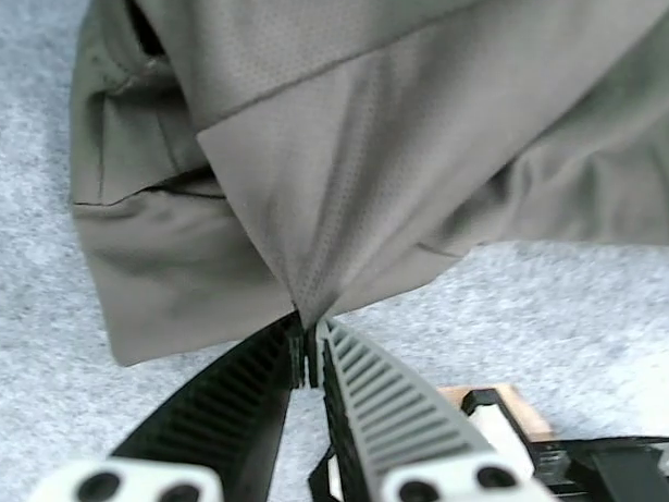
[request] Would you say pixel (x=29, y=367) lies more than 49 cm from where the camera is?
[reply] nope
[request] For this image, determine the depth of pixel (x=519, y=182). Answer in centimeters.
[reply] approximately 16.0 cm
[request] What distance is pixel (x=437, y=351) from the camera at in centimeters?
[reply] approximately 23.0 cm
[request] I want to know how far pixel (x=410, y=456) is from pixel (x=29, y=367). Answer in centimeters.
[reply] approximately 20.3 cm
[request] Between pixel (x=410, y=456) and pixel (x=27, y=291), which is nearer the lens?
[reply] pixel (x=410, y=456)
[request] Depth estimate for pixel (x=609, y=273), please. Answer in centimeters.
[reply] approximately 20.9 cm
